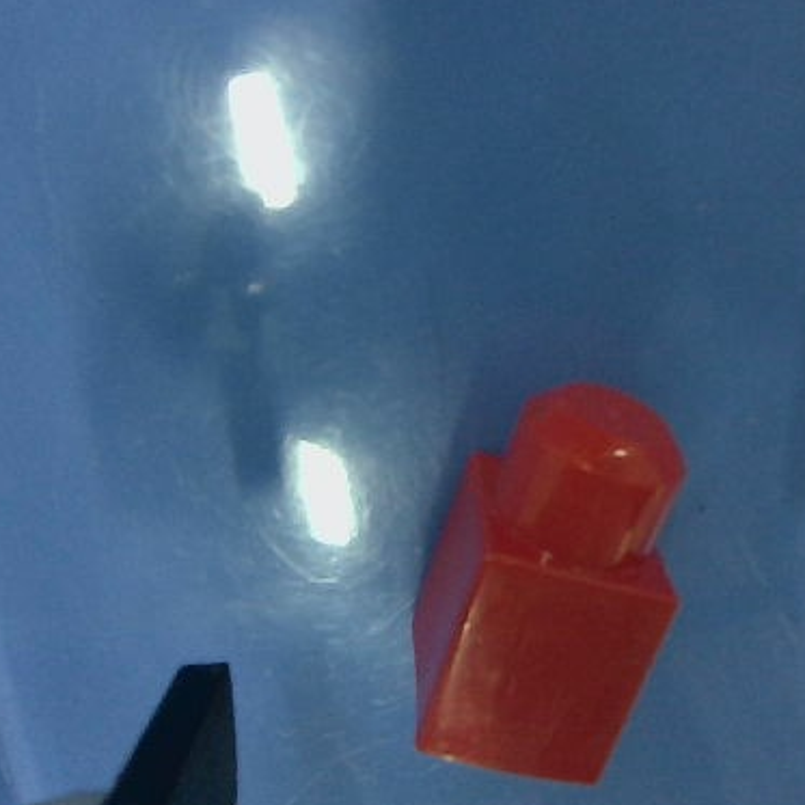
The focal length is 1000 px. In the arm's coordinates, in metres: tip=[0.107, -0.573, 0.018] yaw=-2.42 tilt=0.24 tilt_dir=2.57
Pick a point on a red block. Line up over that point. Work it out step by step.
Red block: pixel (547, 609)
Where the gripper would land: (532, 682)
Offset right in the picture: about 0.002 m
Offset up in the picture: about 0.016 m
Picture right, in the arm's axes = (cos(yaw), sin(yaw)) = (cos(-2.42), sin(-2.42)) = (-0.751, -0.661)
Picture up, in the arm's axes = (-sin(yaw), cos(yaw)) = (0.661, -0.751)
Move = offset right * picture right + offset up * picture up = 0.002 * (-0.751, -0.661) + 0.016 * (0.661, -0.751) = (0.009, -0.013) m
Target = tip + move = (0.107, -0.573) + (0.009, -0.013) = (0.116, -0.586) m
Length of the move = sqrt(0.009^2 + (-0.013)^2) = 0.016 m
Lined up to begin with (within 0.02 m)? 0.016 < 0.02, so yes
